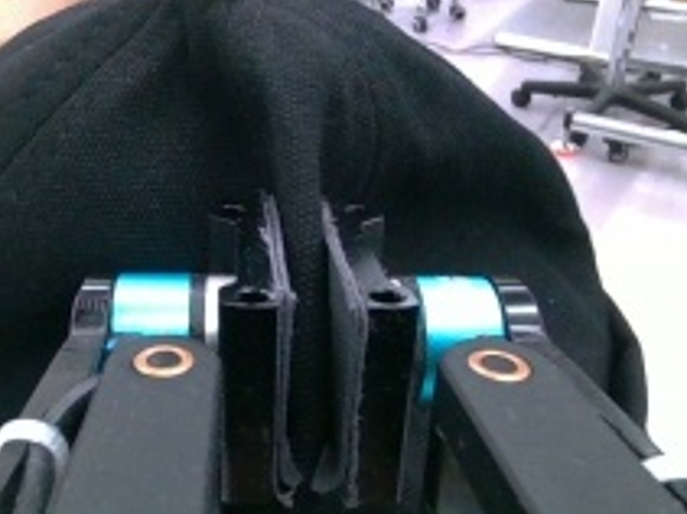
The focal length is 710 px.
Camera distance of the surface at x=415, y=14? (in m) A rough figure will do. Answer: I'd estimate 3.29 meters.
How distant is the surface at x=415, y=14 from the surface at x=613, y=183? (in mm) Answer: They're about 1586 millimeters apart.
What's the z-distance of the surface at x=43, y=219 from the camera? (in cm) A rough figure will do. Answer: Somewhere near 10 centimeters.
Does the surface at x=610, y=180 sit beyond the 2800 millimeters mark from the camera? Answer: no
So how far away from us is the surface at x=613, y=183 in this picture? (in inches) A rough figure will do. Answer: Somewhere near 81 inches.
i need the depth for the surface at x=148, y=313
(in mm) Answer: About 83 millimeters.
